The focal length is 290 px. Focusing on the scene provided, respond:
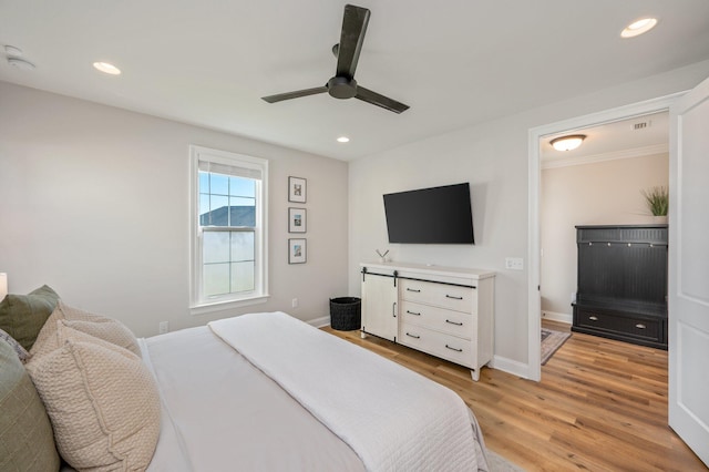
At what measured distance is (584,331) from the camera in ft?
12.6

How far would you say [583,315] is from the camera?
3.85 m

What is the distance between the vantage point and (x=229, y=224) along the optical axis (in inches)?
138

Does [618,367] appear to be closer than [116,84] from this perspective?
No

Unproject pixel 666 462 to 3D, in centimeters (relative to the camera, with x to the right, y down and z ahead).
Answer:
(183, 133, 170)

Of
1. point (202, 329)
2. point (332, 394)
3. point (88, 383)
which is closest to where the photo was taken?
point (88, 383)

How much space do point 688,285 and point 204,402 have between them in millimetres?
2857

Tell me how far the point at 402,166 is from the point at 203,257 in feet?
8.88

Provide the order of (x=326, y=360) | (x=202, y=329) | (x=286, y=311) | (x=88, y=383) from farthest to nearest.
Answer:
(x=286, y=311) → (x=202, y=329) → (x=326, y=360) → (x=88, y=383)

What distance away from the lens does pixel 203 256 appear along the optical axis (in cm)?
329

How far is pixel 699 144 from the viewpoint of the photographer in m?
1.76

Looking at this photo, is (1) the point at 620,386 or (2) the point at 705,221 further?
(1) the point at 620,386

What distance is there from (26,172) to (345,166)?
3.44 meters

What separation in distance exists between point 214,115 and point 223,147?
0.53 m

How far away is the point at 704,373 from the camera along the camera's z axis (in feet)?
5.65

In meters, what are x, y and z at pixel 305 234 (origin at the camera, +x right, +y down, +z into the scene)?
(-0.71, -0.02, 4.14)

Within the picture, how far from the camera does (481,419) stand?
2.11 meters

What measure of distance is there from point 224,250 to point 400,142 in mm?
2587

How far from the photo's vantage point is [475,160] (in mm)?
3143

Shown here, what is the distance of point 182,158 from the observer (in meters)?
3.08

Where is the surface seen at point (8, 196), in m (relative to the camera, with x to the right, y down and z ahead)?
(-2.73, -0.31, 2.27)

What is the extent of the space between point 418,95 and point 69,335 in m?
2.64

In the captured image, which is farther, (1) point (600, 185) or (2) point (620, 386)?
(1) point (600, 185)
